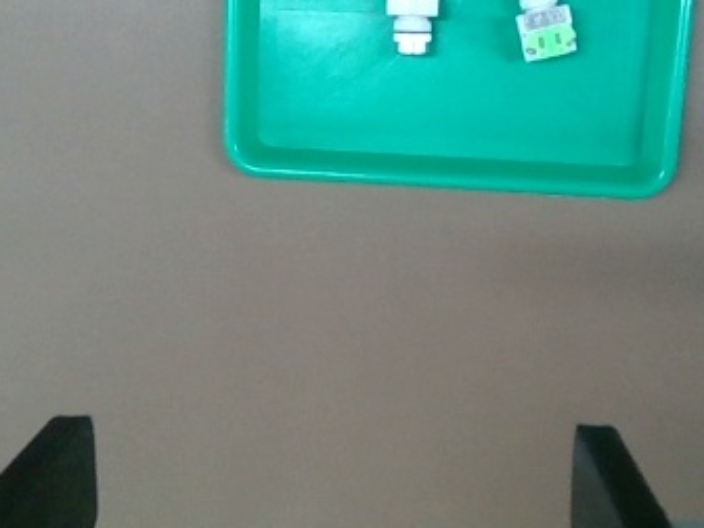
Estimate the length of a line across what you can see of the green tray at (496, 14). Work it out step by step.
Physical span ≈ 33.7 cm
Edge pixels: (227, 7), (690, 20)
Apparent span = sqrt((690 - 227)^2 + (20 - 7)^2) = 463 px
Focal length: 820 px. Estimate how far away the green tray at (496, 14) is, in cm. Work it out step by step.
Depth = focal length * physical span / apparent span = 820 * 33.7 / 463 = 59.7 cm
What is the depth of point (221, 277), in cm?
65.9
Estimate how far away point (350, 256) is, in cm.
64.8
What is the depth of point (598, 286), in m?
0.64
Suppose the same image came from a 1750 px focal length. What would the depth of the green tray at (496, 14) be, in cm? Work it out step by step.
Depth = focal length * physical span / apparent span = 1750 * 33.7 / 463 = 127.4 cm
